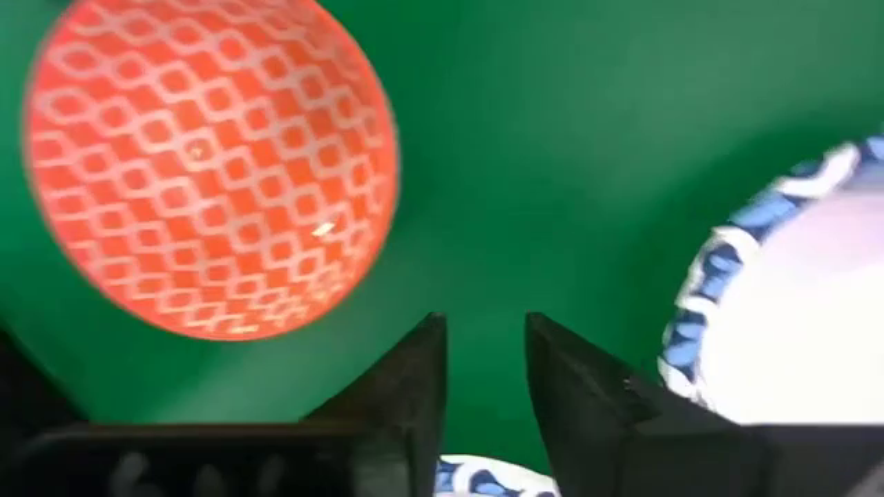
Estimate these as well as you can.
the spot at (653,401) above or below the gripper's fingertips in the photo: below
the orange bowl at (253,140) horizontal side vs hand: left
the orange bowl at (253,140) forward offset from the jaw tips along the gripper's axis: 7 centimetres
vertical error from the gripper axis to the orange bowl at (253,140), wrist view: up: 4 centimetres
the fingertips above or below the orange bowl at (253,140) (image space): below
